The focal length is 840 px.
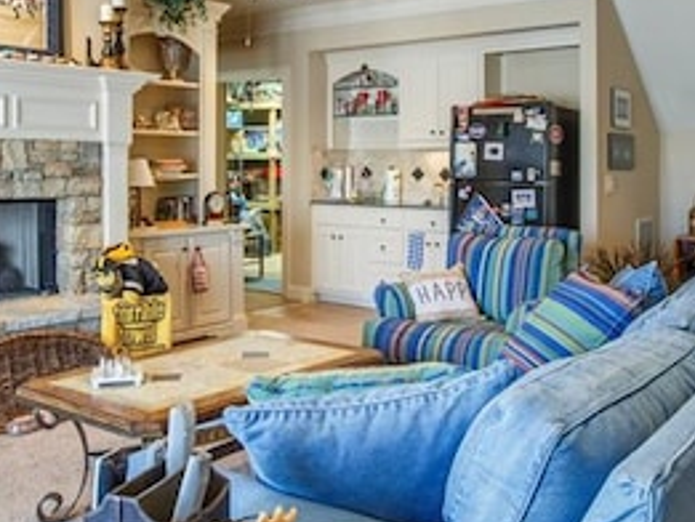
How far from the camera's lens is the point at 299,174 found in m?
7.04

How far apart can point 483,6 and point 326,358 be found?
3606 mm

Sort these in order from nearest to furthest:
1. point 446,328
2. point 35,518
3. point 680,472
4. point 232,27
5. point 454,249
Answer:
point 680,472, point 35,518, point 446,328, point 454,249, point 232,27

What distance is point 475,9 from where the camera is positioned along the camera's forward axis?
591 centimetres

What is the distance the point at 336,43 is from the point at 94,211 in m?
2.81

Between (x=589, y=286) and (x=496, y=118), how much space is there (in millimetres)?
2969

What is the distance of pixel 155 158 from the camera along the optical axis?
18.9 feet

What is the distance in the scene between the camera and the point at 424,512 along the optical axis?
1663 millimetres

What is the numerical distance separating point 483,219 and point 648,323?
3.39 m

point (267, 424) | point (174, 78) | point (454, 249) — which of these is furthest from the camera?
point (174, 78)

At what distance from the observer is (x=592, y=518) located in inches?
52.1

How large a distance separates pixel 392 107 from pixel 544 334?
4.21 m

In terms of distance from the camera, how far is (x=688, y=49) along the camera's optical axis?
5821 mm

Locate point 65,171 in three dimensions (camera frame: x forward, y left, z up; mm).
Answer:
(4540, 1554, 500)

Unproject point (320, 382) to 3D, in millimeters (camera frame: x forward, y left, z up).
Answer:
(1772, 57, -247)

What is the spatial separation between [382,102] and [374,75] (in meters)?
0.26

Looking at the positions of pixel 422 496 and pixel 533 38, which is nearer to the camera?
pixel 422 496

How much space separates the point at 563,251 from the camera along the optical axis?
4.21m

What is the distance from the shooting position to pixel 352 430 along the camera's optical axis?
5.24 ft

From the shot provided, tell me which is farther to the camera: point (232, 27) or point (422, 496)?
point (232, 27)

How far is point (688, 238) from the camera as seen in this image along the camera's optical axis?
6187 mm

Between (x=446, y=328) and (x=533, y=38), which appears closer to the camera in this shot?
(x=446, y=328)

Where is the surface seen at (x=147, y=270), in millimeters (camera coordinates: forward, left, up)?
(3242, 777, -28)
